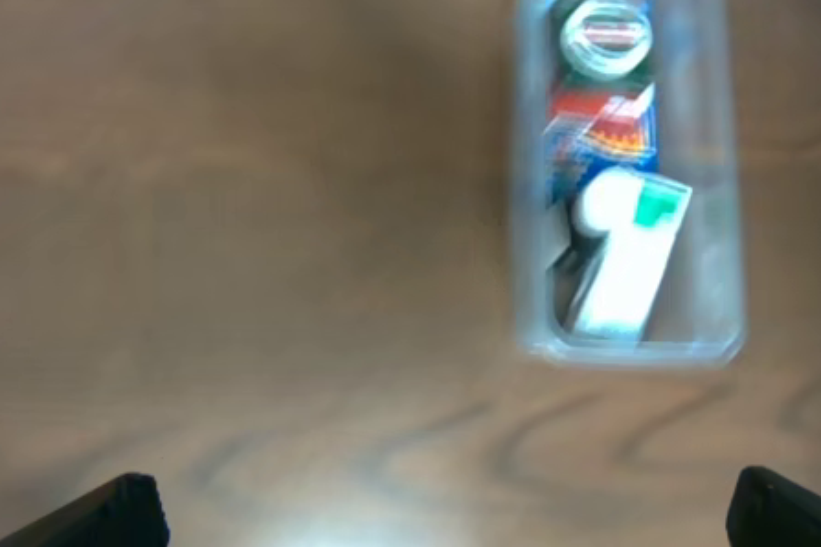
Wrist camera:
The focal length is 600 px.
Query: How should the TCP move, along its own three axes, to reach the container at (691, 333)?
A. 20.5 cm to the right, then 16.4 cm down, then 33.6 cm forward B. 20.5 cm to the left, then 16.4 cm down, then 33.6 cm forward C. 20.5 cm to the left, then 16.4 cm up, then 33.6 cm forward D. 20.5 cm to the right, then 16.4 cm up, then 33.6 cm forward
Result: A.
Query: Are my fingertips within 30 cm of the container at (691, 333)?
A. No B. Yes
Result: A.
